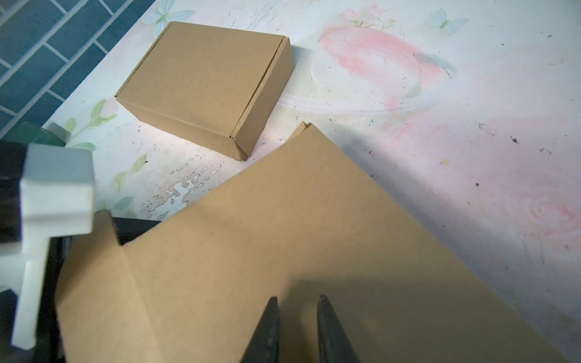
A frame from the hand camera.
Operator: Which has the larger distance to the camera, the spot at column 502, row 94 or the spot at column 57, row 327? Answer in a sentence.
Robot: The spot at column 502, row 94 sits farther back.
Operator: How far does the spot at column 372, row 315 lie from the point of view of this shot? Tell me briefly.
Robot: About 4 inches from the camera.
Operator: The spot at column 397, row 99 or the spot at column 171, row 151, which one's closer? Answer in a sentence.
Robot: The spot at column 397, row 99 is in front.
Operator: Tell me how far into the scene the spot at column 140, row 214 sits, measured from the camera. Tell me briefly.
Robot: Looks like 10 inches.
